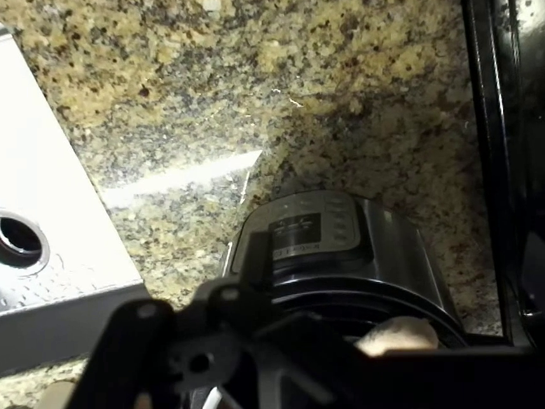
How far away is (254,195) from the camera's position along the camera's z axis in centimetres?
49.2

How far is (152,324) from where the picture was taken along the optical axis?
10.6 centimetres

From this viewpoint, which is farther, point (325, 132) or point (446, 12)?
point (325, 132)

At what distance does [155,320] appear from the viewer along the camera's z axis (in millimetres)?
107

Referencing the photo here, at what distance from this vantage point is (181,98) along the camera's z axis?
452mm

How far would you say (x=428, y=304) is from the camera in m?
0.322

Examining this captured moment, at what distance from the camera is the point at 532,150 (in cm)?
41.1

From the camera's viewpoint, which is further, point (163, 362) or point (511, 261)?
point (511, 261)

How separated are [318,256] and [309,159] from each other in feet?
0.534

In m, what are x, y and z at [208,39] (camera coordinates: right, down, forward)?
(-0.057, -0.149, 0.426)

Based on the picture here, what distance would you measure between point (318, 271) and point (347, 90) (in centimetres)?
19.7

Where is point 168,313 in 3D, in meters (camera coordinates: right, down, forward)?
(-0.024, 0.025, 0.111)

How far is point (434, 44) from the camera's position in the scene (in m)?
0.412

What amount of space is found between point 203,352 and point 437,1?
0.388 metres

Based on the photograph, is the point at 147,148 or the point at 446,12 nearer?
the point at 446,12

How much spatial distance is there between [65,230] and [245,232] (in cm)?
40.9

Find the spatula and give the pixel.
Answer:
(401, 333)

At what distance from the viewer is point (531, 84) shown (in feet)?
1.267
